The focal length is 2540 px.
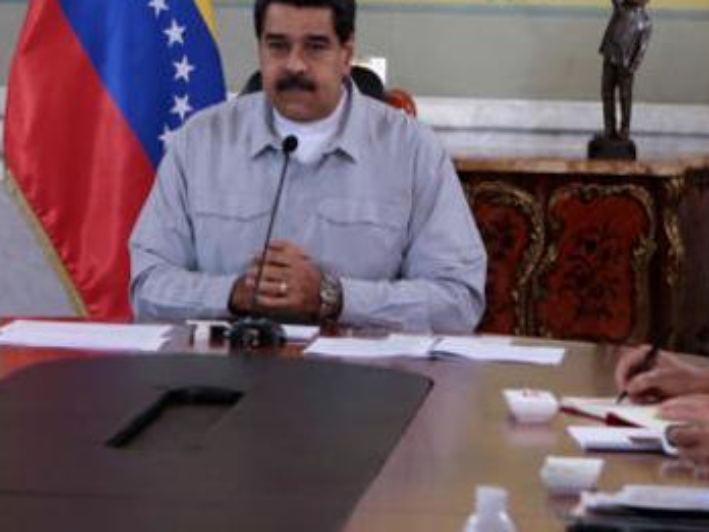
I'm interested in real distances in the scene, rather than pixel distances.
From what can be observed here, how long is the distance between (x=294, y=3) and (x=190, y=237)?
50cm

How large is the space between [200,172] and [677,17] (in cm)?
200

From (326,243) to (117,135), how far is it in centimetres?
115

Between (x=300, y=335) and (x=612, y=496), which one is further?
(x=300, y=335)

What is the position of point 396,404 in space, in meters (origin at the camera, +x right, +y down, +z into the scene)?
(0.06, 0.20, 3.76)

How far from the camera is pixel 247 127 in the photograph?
16.6 ft

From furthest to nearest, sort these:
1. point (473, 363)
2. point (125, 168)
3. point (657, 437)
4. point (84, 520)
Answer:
point (125, 168) > point (473, 363) > point (657, 437) > point (84, 520)

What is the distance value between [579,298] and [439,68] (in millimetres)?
870

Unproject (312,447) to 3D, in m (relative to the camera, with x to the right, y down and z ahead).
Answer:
(-0.06, 0.24, 3.36)

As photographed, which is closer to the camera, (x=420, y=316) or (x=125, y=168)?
(x=420, y=316)

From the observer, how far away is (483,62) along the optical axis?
21.8 ft

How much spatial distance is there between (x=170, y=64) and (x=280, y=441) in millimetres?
2758

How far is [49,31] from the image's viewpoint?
19.7 feet

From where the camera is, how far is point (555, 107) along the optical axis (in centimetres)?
659

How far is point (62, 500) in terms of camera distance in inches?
116

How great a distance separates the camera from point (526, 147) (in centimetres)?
660

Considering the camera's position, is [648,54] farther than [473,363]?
Yes

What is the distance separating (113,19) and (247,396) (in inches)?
94.4

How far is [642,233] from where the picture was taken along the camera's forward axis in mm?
6078

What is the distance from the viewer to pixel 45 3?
6.01 metres

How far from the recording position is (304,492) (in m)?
3.05

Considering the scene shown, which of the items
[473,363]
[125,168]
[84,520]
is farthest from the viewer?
[125,168]

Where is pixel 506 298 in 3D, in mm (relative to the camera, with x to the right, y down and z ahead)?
(361, 78, 6109)
